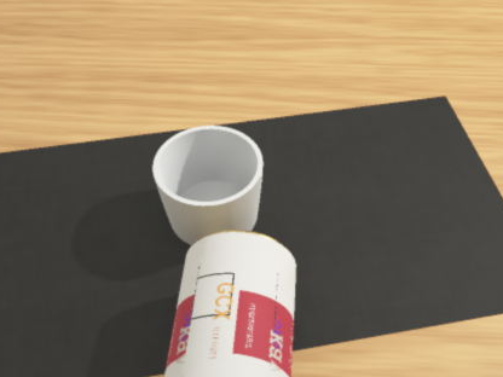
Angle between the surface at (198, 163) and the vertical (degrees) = 5
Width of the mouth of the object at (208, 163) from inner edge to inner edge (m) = 0.072
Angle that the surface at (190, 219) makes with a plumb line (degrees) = 5
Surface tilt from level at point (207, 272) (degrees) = 27
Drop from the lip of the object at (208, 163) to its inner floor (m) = 0.054
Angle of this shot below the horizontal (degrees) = 49
